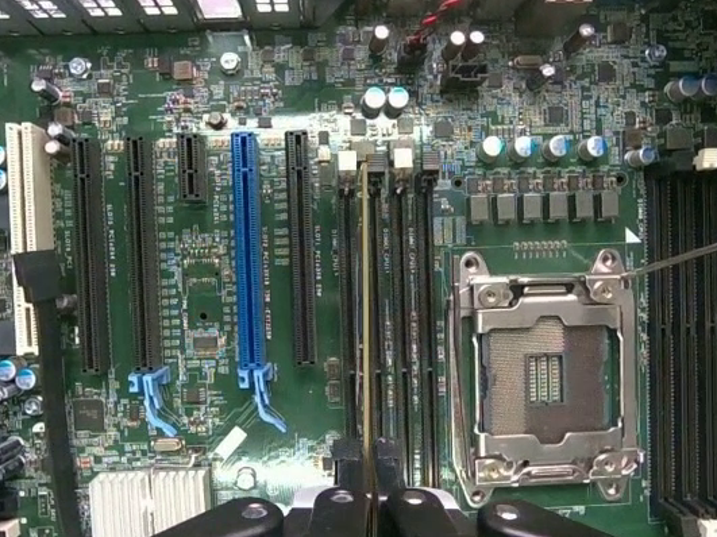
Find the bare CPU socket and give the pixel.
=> (548, 382)
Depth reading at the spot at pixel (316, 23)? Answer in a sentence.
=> The spot at pixel (316, 23) is at a depth of 8.3 inches.
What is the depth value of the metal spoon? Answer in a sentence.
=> I can't tell, because I don't see any metal spoon.
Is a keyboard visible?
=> no
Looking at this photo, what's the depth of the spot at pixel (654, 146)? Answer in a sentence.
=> The spot at pixel (654, 146) is at a depth of 8.7 inches.
